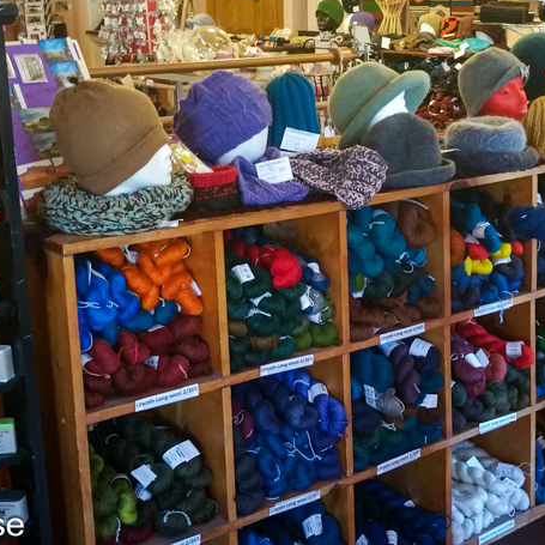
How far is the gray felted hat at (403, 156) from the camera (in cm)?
250.0
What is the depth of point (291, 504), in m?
2.404
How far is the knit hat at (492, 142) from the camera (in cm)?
267.4
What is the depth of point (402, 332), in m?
2.563
